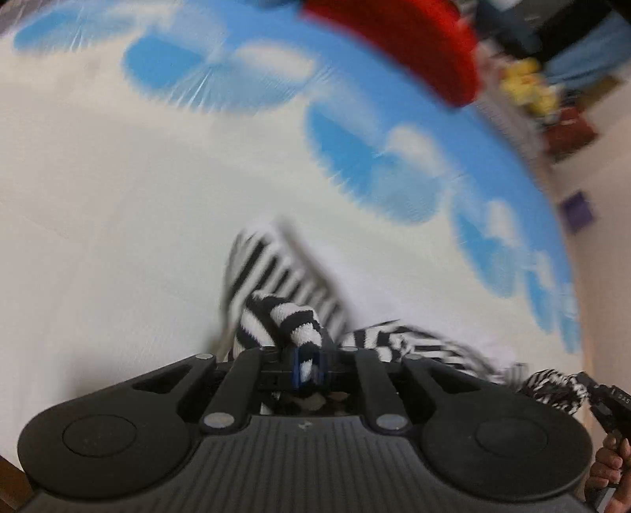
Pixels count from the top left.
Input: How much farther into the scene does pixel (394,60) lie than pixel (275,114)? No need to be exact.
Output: 295 mm
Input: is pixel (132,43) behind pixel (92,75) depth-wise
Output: yes
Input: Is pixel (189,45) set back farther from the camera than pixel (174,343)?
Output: yes
